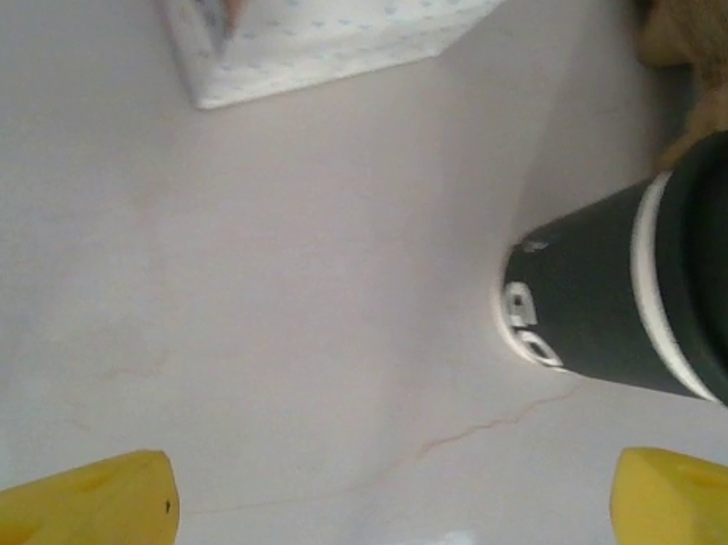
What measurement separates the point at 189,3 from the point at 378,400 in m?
0.158

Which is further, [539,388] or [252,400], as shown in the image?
[539,388]

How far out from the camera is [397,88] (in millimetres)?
267

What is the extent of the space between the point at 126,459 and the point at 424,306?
180 mm

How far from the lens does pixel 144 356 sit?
21.4cm

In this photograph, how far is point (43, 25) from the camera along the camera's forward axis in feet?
0.703

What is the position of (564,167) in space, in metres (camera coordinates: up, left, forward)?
(0.051, -0.098, 0.298)

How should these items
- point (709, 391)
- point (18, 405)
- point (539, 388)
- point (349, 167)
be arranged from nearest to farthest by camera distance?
point (709, 391), point (18, 405), point (349, 167), point (539, 388)

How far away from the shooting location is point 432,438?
0.252 metres

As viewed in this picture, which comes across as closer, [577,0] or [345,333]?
[345,333]

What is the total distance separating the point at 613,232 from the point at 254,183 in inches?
5.12

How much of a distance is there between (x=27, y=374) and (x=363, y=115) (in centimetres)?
15.6

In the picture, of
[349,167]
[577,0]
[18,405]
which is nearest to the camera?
[18,405]

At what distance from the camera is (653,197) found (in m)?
0.180

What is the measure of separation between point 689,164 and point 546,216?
114 mm

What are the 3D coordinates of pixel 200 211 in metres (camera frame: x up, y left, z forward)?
(0.022, 0.059, 0.228)

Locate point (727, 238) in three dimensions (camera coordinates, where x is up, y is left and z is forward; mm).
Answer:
(9, -98, 163)

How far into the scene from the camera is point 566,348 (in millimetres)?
228

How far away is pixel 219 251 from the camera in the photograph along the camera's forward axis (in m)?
0.228

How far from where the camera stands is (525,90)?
294 millimetres

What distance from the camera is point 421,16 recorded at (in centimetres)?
21.0

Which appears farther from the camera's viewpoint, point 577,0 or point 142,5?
point 577,0

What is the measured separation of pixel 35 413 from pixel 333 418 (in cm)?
10.0
